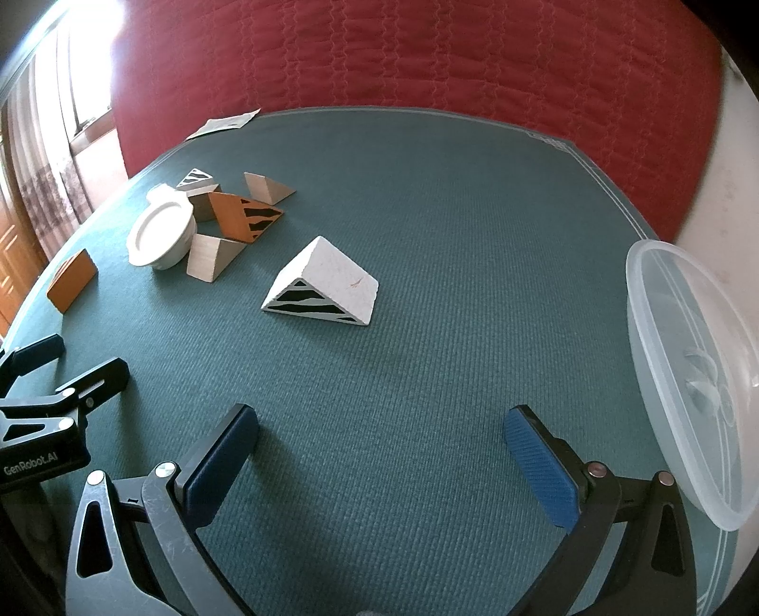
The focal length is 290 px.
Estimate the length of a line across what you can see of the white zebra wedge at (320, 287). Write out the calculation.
Physical size ≈ 3.8 cm
Edge pixels: (316, 318), (328, 240)
Size in the image = sqrt((328 - 316)^2 + (318 - 240)^2) = 79 px
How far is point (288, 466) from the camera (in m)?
0.098
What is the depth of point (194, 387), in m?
0.115
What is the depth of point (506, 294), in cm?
15.3
